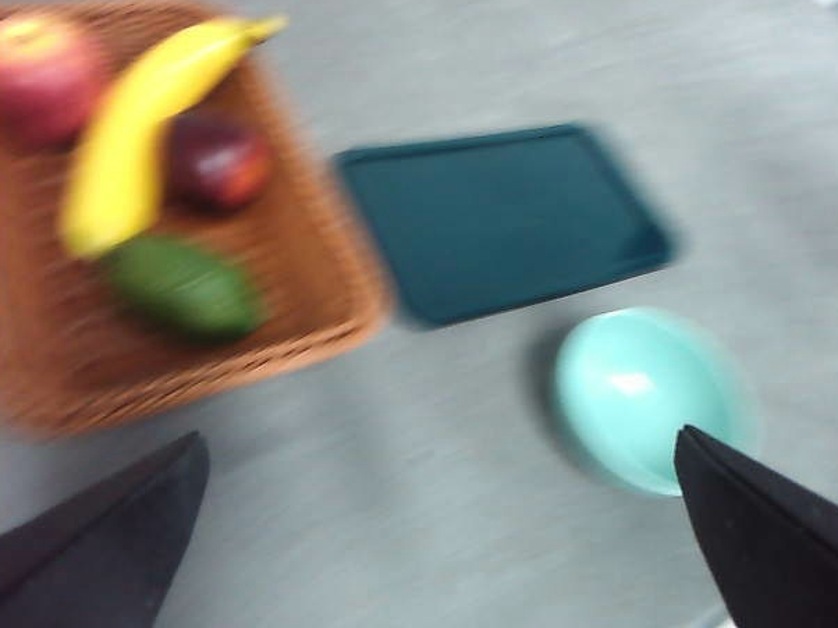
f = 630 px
Query: If a bug swapped left and right in a detector, which object would it wrongly call the left one, the avocado or the round red apple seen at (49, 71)?
Result: The avocado
Query: Which is horizontally closer to the image's right edge, the round red apple or the avocado?
Result: The avocado
Query: Should a hand pushing the banana toward the gripper rest on its left side, camera's view?
Result: Yes
